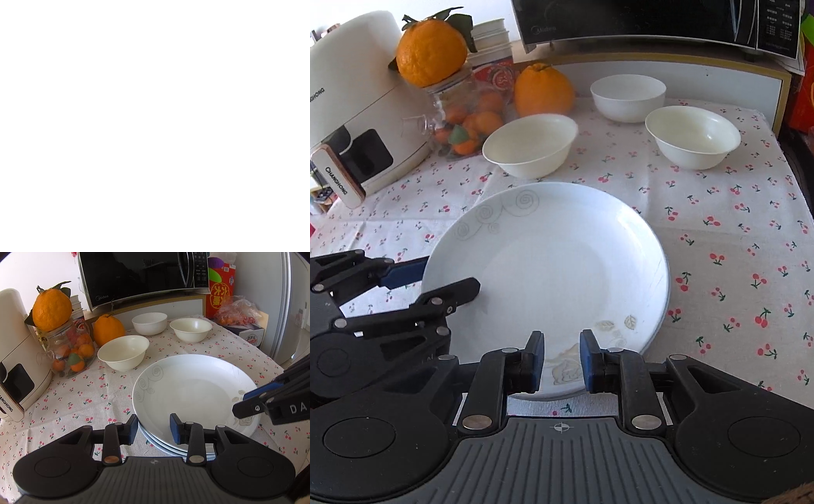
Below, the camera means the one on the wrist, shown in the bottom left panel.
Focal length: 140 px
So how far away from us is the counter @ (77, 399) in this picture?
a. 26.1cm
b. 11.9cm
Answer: a
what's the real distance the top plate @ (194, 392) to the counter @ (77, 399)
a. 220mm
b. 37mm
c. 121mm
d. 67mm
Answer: a
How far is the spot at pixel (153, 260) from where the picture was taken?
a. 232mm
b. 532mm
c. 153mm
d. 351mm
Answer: d
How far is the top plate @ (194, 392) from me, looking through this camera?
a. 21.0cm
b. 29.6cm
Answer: a
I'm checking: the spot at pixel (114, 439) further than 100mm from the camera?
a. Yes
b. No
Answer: b
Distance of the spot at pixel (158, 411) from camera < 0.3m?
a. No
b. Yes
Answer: b
